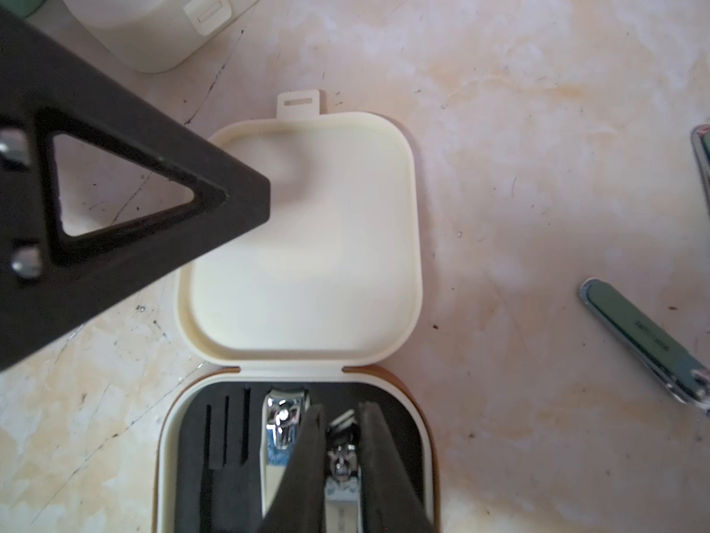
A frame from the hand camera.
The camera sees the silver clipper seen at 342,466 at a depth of 9.8cm.
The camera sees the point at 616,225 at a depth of 14.4cm.
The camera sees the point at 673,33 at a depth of 15.6cm.
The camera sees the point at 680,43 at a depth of 15.5cm.
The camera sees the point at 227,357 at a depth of 13.0cm.
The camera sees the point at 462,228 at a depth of 14.4cm.
